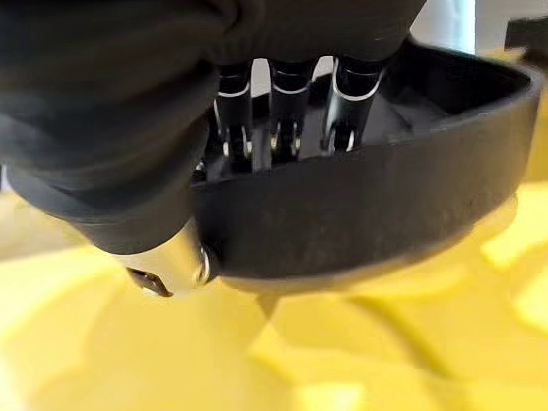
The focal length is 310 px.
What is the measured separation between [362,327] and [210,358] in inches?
2.32

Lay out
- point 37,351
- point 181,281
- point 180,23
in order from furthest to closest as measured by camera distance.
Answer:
point 37,351 > point 181,281 > point 180,23

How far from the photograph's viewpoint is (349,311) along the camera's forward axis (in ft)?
0.390

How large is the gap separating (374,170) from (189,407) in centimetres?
10.1

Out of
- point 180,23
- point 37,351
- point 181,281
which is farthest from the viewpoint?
point 37,351

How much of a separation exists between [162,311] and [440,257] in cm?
12.6

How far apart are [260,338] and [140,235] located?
0.071 m

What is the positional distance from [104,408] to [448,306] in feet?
0.429

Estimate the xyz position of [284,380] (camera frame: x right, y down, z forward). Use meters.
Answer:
(0.003, 0.059, 0.106)

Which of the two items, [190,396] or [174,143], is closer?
[174,143]

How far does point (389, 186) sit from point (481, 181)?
3.7cm

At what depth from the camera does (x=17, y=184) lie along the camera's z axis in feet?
0.196

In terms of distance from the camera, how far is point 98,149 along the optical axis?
0.051m

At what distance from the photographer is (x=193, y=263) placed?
94 millimetres

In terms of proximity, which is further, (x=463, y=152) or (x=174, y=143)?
(x=463, y=152)

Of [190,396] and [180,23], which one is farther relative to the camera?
[190,396]

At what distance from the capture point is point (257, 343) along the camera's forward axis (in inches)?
4.72

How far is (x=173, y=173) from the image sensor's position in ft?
0.216

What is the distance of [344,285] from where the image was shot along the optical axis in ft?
0.425

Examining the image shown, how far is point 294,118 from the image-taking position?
133 millimetres

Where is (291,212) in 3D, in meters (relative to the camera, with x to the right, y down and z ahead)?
(0.006, 0.002, 0.102)

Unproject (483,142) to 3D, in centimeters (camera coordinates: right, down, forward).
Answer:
(6.7, -2.0, 10.3)

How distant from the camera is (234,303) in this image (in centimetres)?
14.0
